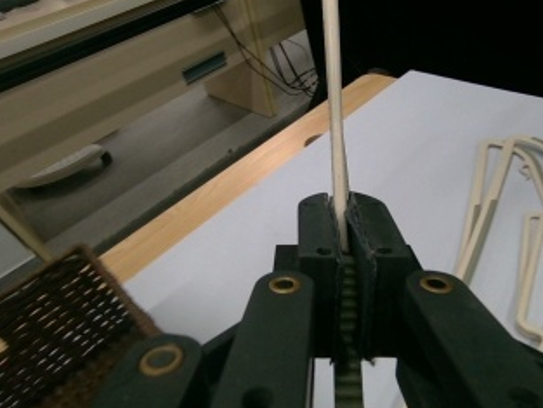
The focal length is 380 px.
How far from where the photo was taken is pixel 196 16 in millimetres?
1495

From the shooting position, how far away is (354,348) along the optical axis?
0.263ft

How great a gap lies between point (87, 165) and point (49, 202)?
253 millimetres

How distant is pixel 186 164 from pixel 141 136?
0.456 meters

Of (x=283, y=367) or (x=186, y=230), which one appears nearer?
(x=283, y=367)

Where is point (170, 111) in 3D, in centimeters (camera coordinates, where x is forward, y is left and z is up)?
(220.6, 57.1, 52.7)

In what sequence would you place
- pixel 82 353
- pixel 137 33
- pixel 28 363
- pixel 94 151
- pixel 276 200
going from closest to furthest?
1. pixel 28 363
2. pixel 82 353
3. pixel 276 200
4. pixel 137 33
5. pixel 94 151

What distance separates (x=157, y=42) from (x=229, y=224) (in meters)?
1.200

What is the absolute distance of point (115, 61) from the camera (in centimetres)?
137.4

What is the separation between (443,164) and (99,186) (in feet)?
5.392

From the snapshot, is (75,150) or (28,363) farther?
(75,150)

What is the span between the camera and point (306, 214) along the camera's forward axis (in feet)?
0.329

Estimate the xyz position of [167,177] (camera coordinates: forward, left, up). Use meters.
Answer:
(1.718, 0.459, 0.116)

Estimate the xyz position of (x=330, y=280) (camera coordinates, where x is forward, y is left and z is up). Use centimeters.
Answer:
(7.9, -1.3, -1.6)

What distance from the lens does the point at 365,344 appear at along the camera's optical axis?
79mm

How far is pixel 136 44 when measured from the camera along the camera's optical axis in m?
1.394

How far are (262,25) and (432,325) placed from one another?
182.5 centimetres

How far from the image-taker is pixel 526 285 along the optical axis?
33.3 centimetres

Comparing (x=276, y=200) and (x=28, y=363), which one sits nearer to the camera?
(x=28, y=363)

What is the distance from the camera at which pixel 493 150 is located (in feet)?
1.594

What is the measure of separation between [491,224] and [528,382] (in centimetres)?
41.2

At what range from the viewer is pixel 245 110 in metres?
2.030

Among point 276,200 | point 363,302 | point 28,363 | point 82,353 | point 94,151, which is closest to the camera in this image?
point 363,302
